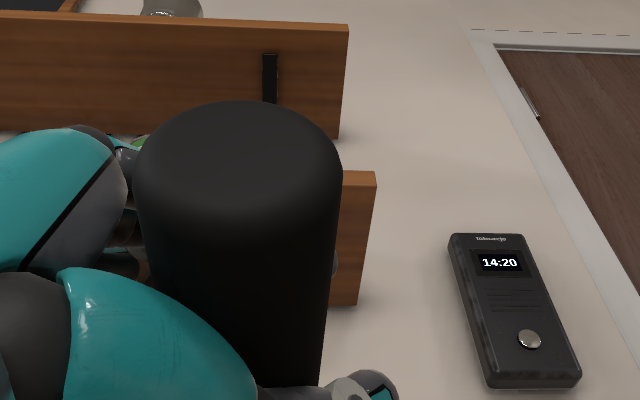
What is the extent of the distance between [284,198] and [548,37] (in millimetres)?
1216

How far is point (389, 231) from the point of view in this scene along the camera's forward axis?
692 mm

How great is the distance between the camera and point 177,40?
2.320 ft

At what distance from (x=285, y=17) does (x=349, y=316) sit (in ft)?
2.404

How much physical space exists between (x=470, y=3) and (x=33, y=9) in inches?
35.01

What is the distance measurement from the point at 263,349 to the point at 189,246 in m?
0.021

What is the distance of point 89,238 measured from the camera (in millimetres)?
68

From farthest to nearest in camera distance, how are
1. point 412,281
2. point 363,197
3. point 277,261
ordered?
point 412,281
point 363,197
point 277,261

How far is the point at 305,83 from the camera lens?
0.756 m

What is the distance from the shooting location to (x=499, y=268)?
615 millimetres

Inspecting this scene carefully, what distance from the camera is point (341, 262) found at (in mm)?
550

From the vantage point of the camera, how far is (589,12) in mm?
1246

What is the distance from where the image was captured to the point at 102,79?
73.9cm

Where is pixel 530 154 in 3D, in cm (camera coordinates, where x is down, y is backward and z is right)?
(-6.7, -83.1, 31.1)

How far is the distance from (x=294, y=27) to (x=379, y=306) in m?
0.359

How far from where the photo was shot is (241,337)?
0.238 feet

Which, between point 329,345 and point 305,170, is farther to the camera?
point 329,345

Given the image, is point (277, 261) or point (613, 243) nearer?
point (277, 261)

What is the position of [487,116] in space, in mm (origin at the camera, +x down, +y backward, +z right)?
(-134, -902, 269)

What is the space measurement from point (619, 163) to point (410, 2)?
0.586m

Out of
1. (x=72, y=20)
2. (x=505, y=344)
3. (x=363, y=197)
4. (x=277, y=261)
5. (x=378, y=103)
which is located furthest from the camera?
(x=378, y=103)

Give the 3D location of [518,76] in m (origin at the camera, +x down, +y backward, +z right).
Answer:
(-0.228, -1.040, 0.367)
